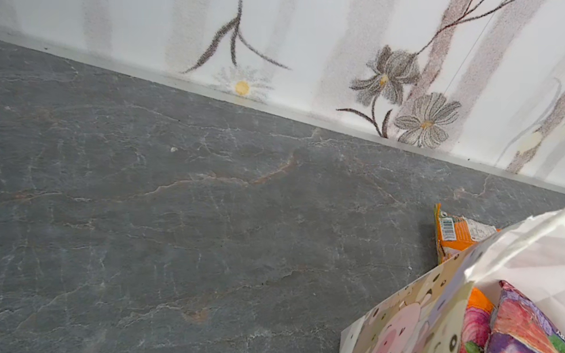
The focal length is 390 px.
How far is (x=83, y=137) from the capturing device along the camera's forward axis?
1.476 feet

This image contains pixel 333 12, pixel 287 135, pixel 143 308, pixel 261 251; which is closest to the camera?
pixel 143 308

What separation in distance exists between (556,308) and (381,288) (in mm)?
203

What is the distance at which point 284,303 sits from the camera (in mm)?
387

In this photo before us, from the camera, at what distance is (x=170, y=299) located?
0.37 metres

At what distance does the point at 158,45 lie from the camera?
0.54 m

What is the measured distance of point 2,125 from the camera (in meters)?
0.44

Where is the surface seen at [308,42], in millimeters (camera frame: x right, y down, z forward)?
(39, -162, 519)

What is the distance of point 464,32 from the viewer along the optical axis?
49.2cm

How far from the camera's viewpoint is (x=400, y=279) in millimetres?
435

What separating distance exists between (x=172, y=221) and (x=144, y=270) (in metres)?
0.05

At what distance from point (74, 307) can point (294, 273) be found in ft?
0.61

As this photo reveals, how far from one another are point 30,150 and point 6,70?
103 millimetres

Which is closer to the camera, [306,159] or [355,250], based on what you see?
[355,250]

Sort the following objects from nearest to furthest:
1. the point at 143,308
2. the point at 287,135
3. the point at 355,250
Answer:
1. the point at 143,308
2. the point at 355,250
3. the point at 287,135

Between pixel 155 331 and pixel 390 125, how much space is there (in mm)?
428

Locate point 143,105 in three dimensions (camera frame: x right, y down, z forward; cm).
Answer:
(-15.2, -7.4, 49.6)

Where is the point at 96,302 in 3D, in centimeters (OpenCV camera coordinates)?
(-14.8, 9.9, 35.4)

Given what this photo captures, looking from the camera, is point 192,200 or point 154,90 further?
point 154,90

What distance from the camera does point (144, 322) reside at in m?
0.35

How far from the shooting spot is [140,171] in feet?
1.45

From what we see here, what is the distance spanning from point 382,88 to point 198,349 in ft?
1.32

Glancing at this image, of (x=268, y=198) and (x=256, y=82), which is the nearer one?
(x=268, y=198)
